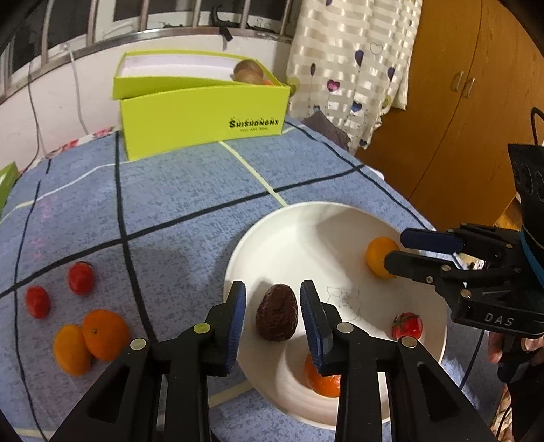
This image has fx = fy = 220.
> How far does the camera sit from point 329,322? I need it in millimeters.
It's about 80 mm away.
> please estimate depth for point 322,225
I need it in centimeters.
20.6 cm from the camera.
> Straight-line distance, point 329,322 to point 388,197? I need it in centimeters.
Somewhere around 26.3 cm.
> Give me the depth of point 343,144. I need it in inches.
Maybe 27.3 in.
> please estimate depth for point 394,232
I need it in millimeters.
Looks like 196 mm.
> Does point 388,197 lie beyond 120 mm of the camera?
Yep
